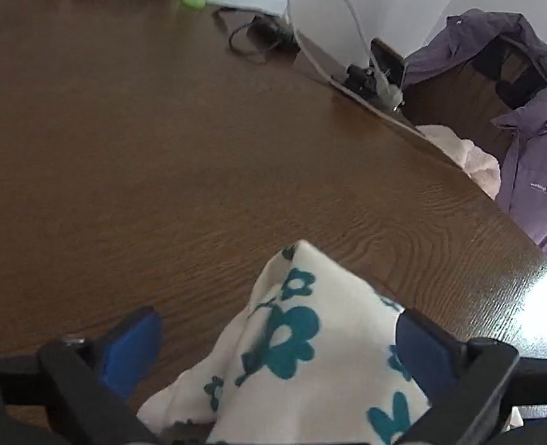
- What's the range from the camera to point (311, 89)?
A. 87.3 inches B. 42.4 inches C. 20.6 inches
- C
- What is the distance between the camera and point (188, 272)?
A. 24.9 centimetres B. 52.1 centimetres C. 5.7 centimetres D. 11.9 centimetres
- A
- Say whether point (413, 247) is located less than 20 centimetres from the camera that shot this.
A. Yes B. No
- B
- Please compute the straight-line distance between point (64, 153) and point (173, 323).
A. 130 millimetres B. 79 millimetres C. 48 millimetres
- A
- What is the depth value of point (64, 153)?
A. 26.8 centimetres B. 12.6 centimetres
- A
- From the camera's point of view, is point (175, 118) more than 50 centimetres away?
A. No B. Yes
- A
